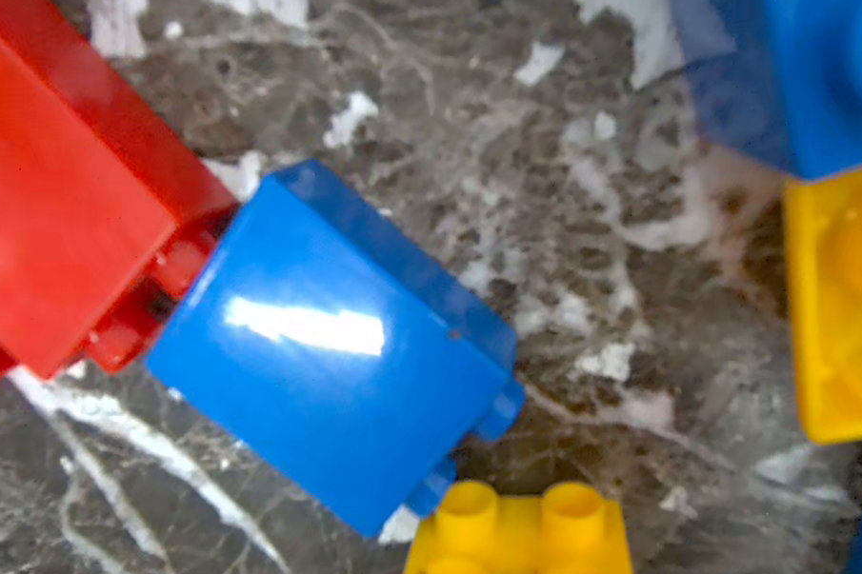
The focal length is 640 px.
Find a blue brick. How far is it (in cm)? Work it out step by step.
Position in the image: (330, 346)
Opposite edges: (215, 251), (456, 445)
Apparent size = sqrt((456 - 215)^2 + (445 - 251)^2) = 309 px
True size ≈ 3.8 cm
Depth = focal length * true size / apparent size = 640 * 3.8 / 309 = 7.9 cm
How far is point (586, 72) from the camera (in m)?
0.09
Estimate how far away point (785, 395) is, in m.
0.10
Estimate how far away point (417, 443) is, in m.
0.09
